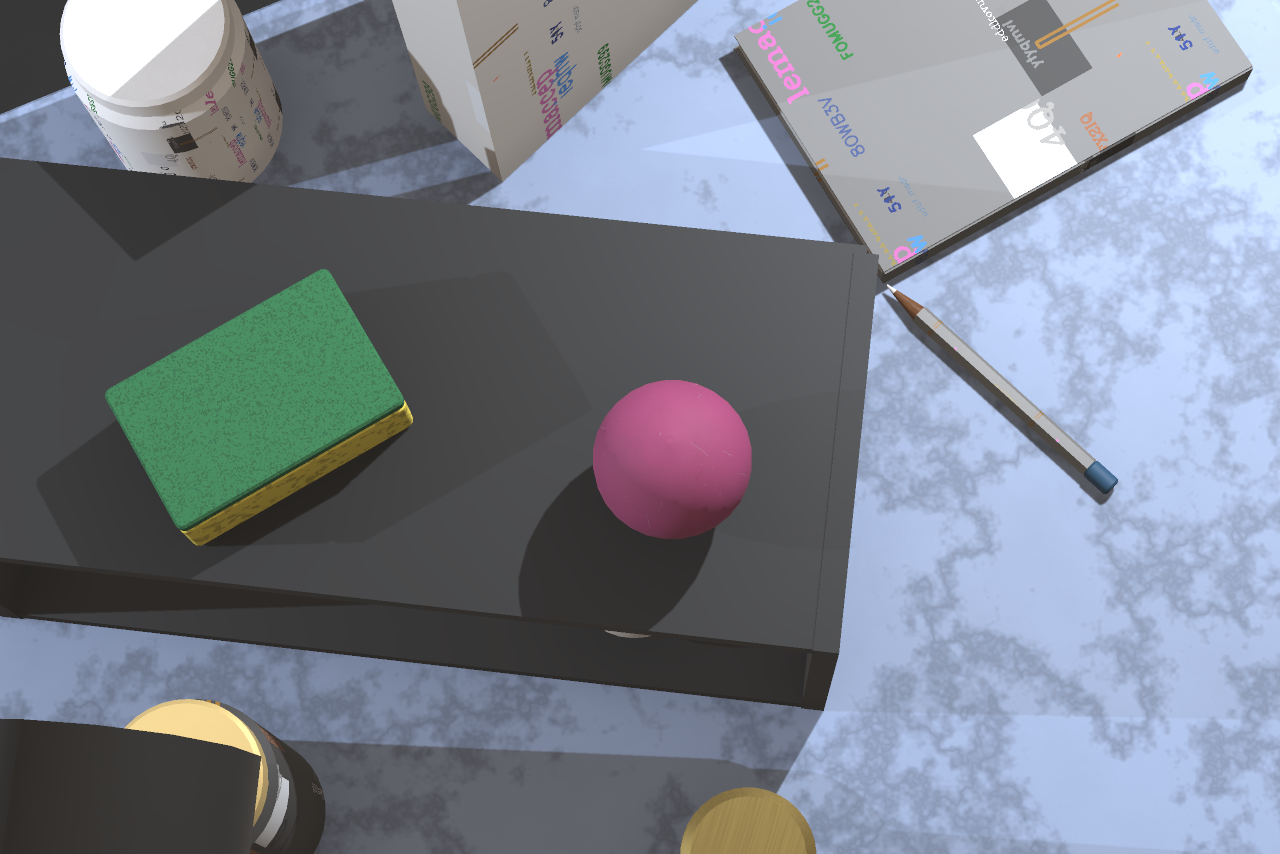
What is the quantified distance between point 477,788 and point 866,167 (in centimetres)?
34.0

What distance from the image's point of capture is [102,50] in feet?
3.407

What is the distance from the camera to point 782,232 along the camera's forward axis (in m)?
1.130

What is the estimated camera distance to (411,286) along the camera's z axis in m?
0.967

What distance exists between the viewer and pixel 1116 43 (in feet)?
3.717

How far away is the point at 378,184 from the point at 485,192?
0.052 meters

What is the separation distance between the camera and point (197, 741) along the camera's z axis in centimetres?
41.4

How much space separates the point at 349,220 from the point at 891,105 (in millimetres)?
291

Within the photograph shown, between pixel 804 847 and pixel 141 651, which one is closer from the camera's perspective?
pixel 804 847

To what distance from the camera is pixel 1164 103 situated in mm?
1124

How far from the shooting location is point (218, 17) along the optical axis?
1040 millimetres

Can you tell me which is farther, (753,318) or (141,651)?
(141,651)

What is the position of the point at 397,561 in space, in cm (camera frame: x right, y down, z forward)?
(-9.5, 5.3, 93.8)

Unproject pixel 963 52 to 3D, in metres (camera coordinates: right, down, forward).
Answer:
(0.154, -0.178, 1.134)

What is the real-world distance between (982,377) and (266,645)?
1.151 feet

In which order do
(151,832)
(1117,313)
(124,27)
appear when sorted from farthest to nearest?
1. (1117,313)
2. (124,27)
3. (151,832)

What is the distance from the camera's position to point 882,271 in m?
1.119

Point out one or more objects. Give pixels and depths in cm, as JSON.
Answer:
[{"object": "sponge", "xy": [259, 408], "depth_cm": 92.1}, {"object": "book", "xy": [975, 101], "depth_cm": 112.8}]
